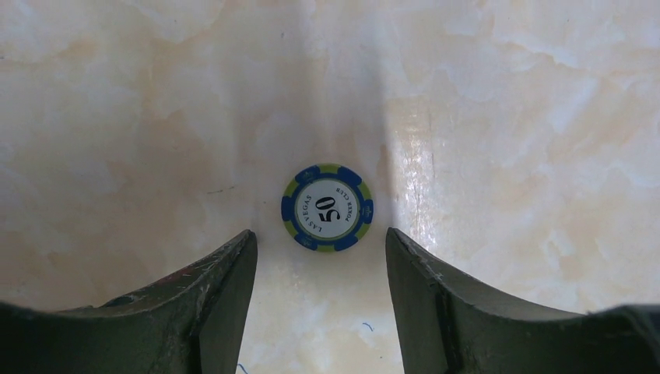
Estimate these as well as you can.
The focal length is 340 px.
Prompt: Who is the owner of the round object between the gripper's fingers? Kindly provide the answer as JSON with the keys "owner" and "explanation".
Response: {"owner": null, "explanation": "The owner cannot be determined from the photo."}

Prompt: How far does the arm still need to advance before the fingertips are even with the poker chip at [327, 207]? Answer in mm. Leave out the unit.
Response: 9

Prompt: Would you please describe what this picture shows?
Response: The picture shows a blue poker chip with yellow edge markings and a white centre lying on a pale marbled surface, with two dark gripper fingers on either side near the bottom of the view.

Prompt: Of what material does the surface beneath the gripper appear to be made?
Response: Marble or a marble-look material.

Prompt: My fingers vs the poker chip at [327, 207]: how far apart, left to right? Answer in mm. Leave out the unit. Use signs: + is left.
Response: -3

